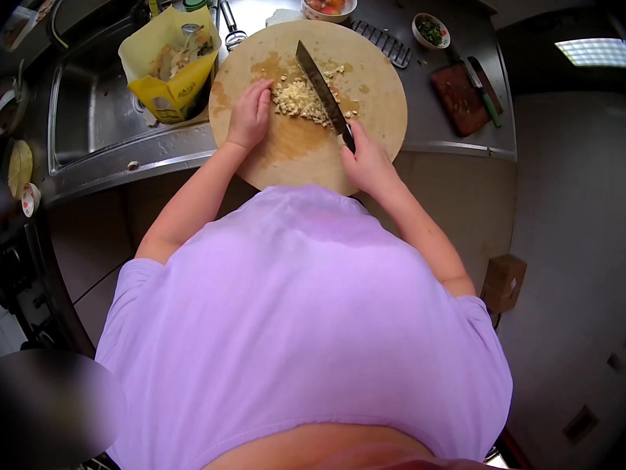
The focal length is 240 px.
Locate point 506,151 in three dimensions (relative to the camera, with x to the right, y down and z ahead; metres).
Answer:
(0.609, -0.264, 0.543)

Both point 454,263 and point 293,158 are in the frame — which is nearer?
point 454,263

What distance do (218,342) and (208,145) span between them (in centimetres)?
43.5

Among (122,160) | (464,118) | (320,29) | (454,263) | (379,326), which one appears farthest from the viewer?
(464,118)

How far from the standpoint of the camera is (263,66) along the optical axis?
14.72 inches

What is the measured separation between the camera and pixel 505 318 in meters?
1.566

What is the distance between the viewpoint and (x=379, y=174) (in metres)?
0.340

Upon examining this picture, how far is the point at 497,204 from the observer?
155.4cm

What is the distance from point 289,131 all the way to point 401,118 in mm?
236

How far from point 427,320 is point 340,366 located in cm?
9.1

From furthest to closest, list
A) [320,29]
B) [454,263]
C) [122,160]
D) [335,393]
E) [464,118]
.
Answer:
1. [464,118]
2. [122,160]
3. [320,29]
4. [454,263]
5. [335,393]

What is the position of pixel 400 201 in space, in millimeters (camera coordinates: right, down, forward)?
(127, -48, 333)

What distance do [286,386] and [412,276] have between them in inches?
6.00

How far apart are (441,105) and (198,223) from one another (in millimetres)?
607

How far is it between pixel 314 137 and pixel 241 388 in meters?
0.417

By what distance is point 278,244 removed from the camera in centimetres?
23.5

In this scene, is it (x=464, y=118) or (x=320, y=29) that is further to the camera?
(x=464, y=118)

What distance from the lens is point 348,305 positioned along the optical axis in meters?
0.191

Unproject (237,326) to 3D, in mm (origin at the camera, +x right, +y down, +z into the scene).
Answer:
(-53, 65, 157)

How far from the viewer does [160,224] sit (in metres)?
0.273

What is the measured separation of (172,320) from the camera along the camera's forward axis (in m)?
0.150

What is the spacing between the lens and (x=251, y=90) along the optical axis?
0.348 meters

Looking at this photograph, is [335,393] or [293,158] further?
[293,158]
